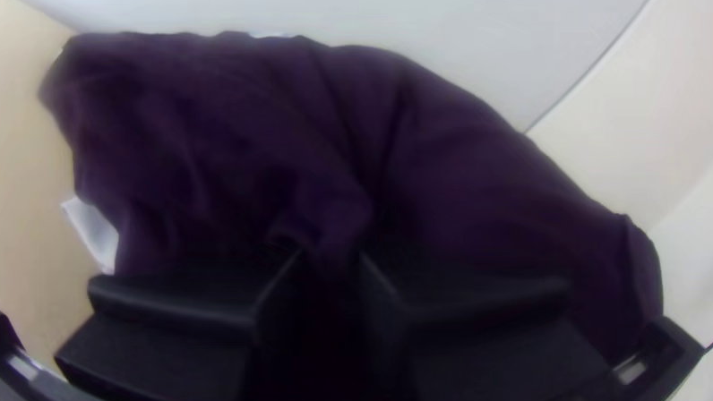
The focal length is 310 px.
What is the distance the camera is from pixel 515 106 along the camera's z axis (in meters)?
0.47

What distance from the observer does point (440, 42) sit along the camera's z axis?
38.5 centimetres

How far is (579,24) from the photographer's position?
345 millimetres

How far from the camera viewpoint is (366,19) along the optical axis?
1.170 ft

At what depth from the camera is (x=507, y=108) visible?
1.561ft

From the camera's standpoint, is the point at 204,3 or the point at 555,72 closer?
the point at 204,3

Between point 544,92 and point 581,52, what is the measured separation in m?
0.11

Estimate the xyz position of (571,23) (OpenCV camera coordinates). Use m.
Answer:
(0.362, -0.267, 0.346)

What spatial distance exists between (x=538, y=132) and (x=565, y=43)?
18.0cm

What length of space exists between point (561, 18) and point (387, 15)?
0.954ft

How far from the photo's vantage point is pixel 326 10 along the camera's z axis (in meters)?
0.34

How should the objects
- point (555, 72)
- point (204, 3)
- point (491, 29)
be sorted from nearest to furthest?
point (204, 3) → point (491, 29) → point (555, 72)

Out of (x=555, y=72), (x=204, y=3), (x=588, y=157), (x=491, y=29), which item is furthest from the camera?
(x=588, y=157)

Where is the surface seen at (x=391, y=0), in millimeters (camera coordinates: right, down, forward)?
(51, -257, 337)

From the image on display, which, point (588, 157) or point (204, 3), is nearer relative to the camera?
point (204, 3)

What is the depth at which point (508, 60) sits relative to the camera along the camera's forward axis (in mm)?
406

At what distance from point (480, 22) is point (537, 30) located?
0.351 feet

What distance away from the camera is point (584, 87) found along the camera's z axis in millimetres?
426

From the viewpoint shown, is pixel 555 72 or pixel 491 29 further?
pixel 555 72

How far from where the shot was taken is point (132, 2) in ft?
0.94

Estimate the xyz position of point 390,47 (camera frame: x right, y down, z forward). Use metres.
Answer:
(0.051, -0.210, 0.389)

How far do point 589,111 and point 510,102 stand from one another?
18.8 centimetres

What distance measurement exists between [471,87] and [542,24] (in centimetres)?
16.4
